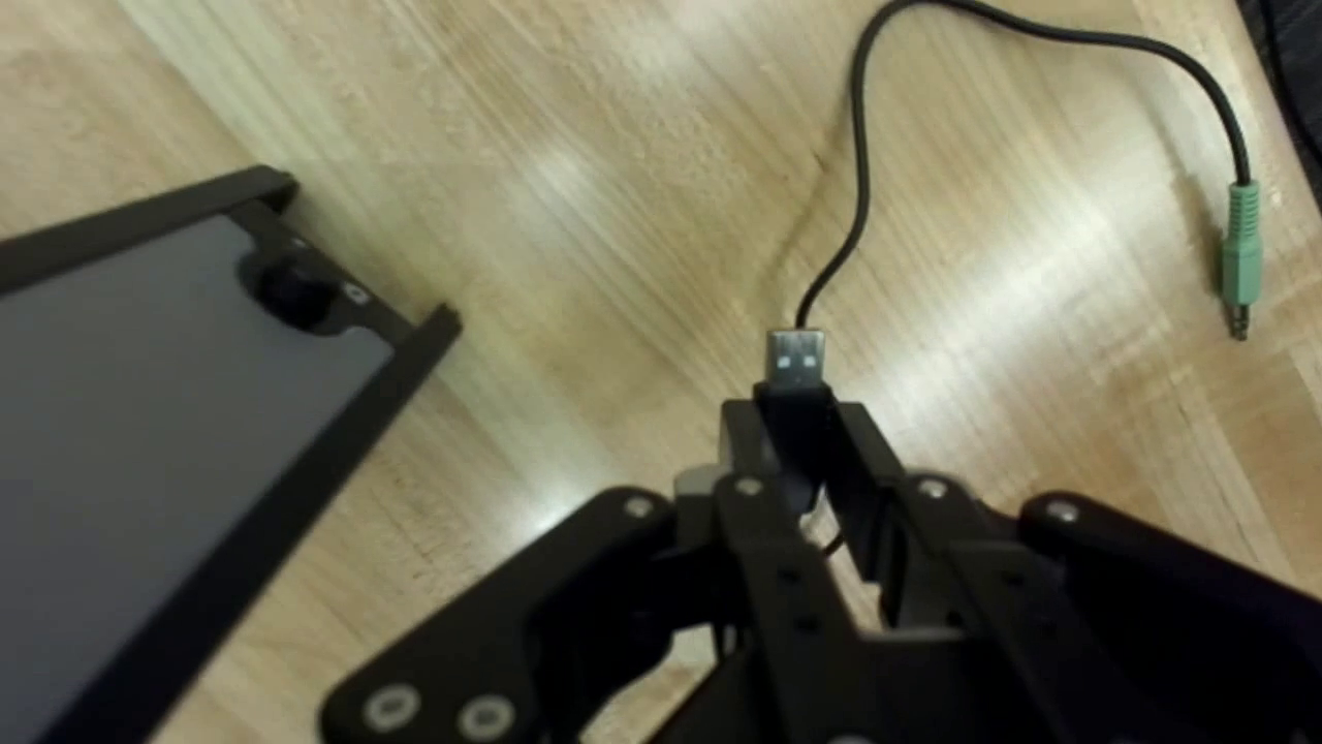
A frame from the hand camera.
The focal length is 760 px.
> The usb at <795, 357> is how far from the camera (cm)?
about 17cm
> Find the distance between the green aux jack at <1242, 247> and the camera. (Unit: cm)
about 21cm
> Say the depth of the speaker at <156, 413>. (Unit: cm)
about 11cm
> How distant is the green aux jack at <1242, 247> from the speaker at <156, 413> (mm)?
about 259mm
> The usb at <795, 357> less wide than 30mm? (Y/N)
Y
